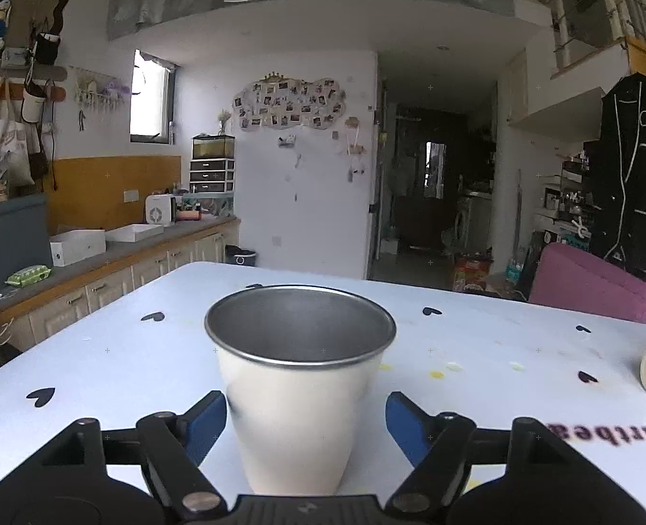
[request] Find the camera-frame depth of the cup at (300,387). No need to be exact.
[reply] 12 centimeters
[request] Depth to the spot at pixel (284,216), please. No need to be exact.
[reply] 290 centimeters
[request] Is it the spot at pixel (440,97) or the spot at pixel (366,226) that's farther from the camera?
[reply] the spot at pixel (440,97)
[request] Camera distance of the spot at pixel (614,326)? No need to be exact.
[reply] 45 centimeters
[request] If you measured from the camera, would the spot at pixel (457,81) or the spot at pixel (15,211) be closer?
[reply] the spot at pixel (15,211)
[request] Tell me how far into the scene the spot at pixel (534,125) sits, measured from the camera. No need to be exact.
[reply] 203 centimeters
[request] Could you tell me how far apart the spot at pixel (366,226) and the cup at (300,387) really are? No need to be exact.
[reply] 271 centimeters
